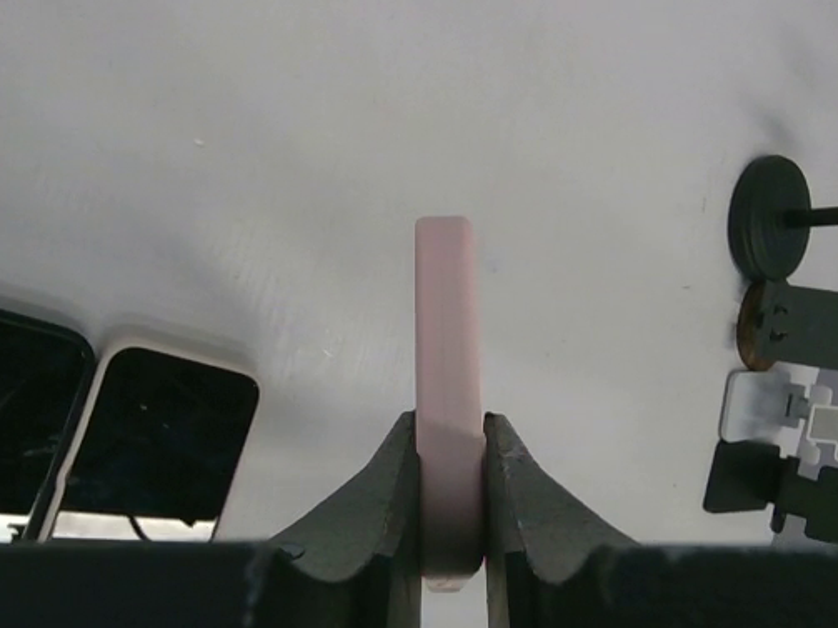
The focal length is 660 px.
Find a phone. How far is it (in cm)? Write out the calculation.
Position in the image: (150, 468)
Opposite edges: (78, 431), (230, 482)
Apparent span = √((230 − 78)² + (482 − 431)²) = 160 px
True span ≈ 7.0 cm
Depth = focal length × true span / apparent span = 660 × 7.0 / 160 = 28.9 cm
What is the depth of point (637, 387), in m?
0.515
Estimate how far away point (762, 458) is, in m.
0.632
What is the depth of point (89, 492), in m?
0.276
